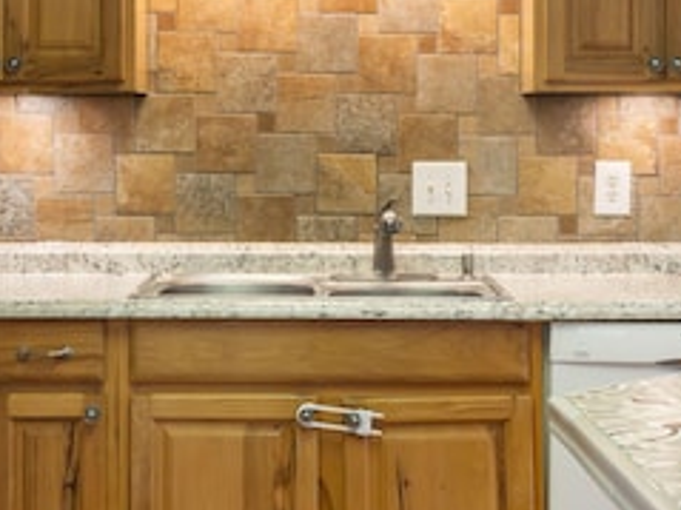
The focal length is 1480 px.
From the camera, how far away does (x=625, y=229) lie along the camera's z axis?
385cm

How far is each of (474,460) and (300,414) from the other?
39 centimetres

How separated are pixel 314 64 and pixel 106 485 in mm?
1218

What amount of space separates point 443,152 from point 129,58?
2.83 feet

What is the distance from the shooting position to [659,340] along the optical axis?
3238 millimetres

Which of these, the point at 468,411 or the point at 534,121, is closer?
the point at 468,411

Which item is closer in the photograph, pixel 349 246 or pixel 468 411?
pixel 468 411

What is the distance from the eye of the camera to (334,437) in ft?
10.8

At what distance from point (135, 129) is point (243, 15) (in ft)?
1.34

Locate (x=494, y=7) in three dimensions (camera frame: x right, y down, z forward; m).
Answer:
(0.40, -0.64, 3.81)

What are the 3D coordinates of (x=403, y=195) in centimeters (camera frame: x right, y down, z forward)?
(16, -16, 385)

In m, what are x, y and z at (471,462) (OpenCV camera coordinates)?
(0.28, 0.45, 3.27)

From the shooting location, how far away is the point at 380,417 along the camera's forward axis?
3.26 metres

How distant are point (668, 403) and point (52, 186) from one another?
2221 mm

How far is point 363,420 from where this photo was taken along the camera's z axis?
3.25 meters

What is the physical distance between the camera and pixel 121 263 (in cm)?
383

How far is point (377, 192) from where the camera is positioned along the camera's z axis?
3.86 metres

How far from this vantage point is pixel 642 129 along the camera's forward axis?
383cm

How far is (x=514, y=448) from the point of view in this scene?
3266 mm

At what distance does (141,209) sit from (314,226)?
45 centimetres
